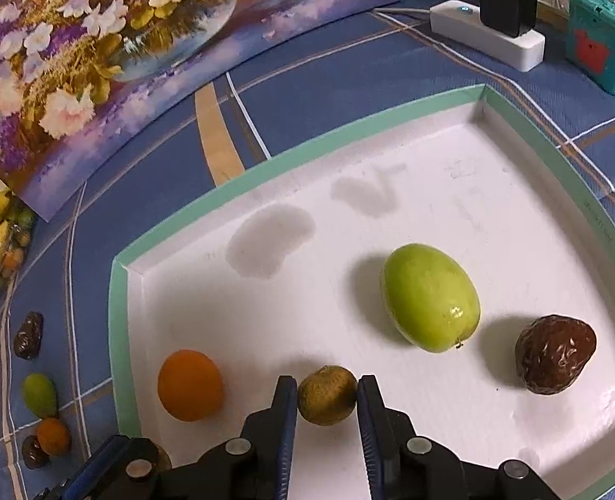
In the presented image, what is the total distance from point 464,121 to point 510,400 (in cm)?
17.5

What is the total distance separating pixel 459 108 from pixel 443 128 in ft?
0.061

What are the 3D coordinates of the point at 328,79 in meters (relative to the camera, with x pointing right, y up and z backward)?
(0.017, 0.152, -0.258)

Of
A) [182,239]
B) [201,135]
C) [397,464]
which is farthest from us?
[201,135]

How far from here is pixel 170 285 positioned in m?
0.210

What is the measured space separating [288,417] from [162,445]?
12.9cm

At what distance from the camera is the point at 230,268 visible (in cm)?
19.8

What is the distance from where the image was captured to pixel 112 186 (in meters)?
0.310

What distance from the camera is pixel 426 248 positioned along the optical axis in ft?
0.426

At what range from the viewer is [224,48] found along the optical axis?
0.316 meters

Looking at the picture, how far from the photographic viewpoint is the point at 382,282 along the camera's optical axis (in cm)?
13.7

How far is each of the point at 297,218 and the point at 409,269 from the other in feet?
0.297

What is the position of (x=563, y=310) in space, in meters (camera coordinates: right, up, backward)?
(0.127, -0.025, -0.122)

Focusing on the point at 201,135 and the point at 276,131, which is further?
the point at 201,135

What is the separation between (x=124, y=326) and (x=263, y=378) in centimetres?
10.6

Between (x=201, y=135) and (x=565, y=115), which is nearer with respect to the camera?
(x=565, y=115)

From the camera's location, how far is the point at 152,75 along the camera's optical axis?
0.309 metres

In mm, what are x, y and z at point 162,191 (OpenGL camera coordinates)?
(-125, 54, -260)

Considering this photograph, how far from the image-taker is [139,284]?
0.218 m

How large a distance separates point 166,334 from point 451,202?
0.194 metres

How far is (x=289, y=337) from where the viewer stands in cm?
16.5

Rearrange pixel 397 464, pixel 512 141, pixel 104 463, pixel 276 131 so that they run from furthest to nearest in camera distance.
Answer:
pixel 276 131, pixel 512 141, pixel 104 463, pixel 397 464

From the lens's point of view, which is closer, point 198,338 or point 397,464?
point 397,464
